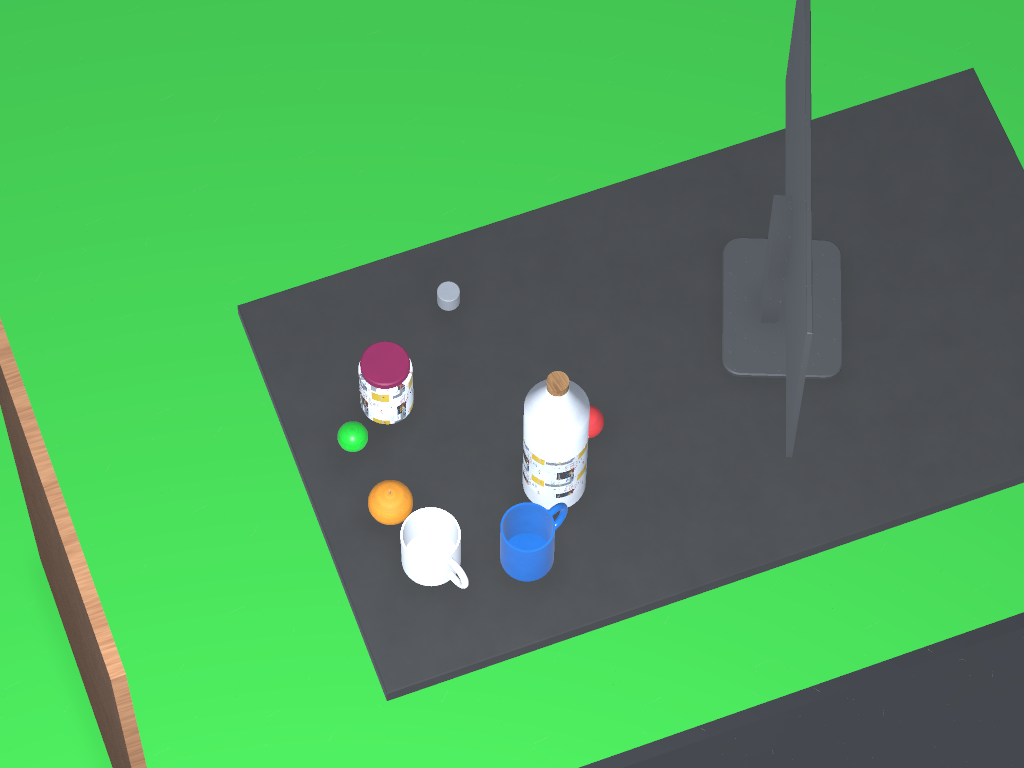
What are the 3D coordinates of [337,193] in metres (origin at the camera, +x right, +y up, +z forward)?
(-0.284, 0.310, 6.206)

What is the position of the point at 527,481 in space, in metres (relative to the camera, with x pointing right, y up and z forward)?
(0.021, -0.134, 5.229)

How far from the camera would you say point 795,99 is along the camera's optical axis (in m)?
5.179

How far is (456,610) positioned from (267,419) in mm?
920

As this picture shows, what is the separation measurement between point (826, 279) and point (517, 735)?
35.14 inches

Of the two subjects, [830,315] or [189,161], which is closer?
[830,315]

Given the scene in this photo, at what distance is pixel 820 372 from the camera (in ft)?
17.549

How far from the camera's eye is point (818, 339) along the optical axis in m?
5.372

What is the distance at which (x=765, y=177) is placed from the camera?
550.1 cm

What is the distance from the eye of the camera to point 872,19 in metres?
6.361

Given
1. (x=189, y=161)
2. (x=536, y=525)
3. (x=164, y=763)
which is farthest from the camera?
(x=189, y=161)

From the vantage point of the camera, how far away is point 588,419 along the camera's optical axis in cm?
508.1

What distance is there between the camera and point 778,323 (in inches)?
211.94

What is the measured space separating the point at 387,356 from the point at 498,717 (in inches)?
31.63

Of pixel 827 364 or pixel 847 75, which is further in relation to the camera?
pixel 847 75

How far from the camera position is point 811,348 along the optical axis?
17.605ft

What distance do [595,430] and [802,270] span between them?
1.580 ft
